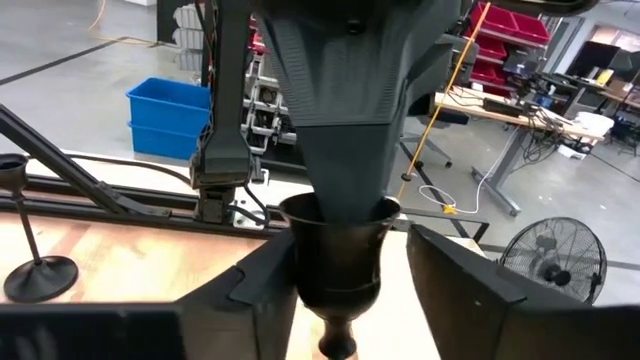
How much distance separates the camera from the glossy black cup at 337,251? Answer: Around 8.3cm
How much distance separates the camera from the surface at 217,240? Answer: Around 51.8cm
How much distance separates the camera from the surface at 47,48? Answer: Around 326.5cm
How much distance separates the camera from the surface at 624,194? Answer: Around 362.7cm
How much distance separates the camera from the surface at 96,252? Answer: Around 44.6cm
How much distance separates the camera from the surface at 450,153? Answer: Around 348.0cm
